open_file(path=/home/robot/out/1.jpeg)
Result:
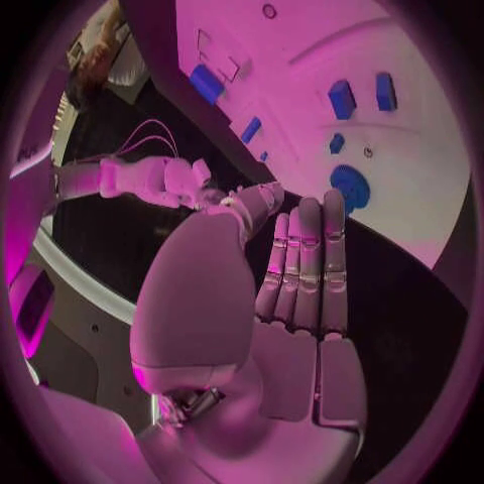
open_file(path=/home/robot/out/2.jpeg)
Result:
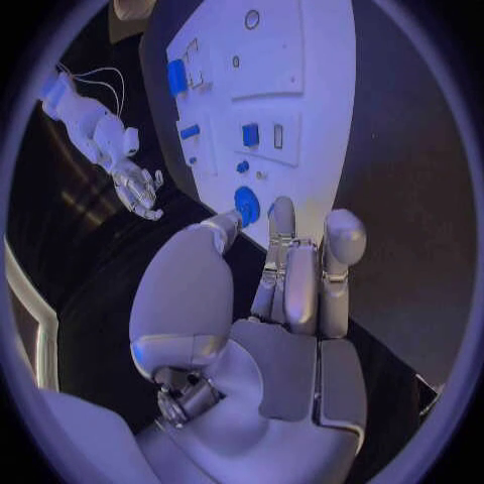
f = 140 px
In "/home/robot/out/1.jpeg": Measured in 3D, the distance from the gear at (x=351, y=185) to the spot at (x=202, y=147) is 24.6 in.
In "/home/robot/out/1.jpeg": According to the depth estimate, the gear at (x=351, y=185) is 5.3 in from the camera.
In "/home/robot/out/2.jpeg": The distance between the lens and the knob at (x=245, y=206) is 9.4 in.
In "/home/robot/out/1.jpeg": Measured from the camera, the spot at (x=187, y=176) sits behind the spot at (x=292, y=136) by 5.0 in.
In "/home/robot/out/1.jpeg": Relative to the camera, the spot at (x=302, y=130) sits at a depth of 5.9 in.
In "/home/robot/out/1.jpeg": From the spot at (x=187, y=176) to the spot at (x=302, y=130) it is 10.4 in.
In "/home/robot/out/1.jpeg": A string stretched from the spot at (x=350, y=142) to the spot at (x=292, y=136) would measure 3.6 in.
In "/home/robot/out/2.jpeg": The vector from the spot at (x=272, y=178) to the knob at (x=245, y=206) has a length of 2.8 in.
